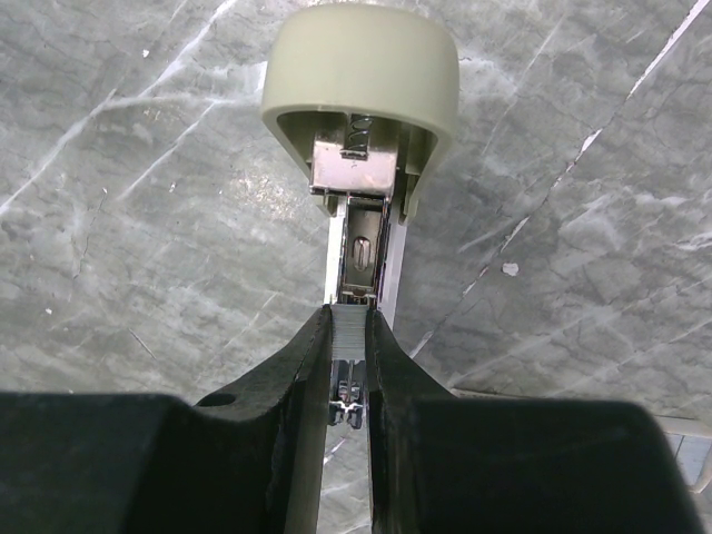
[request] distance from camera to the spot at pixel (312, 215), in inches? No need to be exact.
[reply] 7 inches
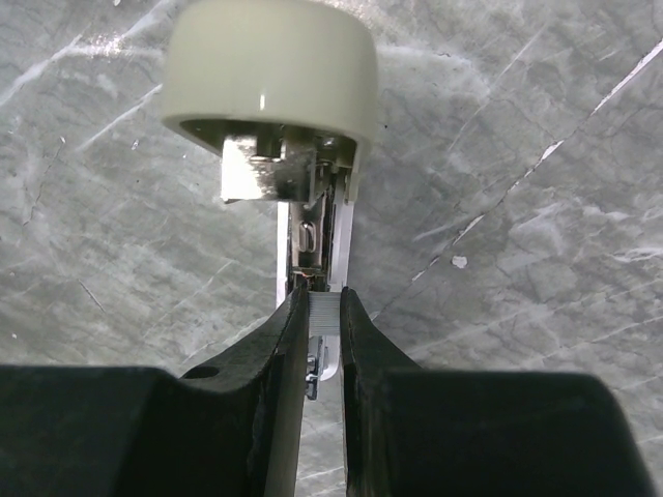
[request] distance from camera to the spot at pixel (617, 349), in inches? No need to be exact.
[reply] 8 inches
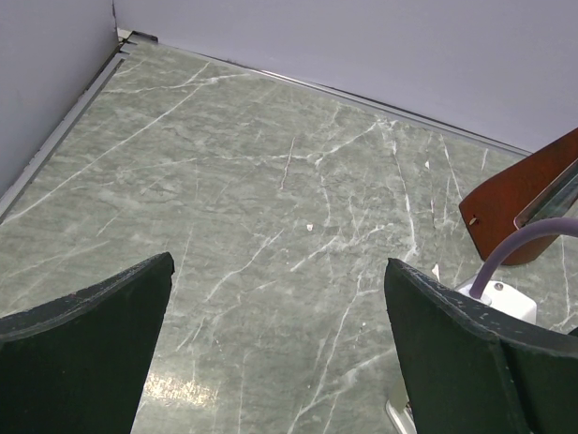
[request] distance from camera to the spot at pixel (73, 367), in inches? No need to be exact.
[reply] 3 inches
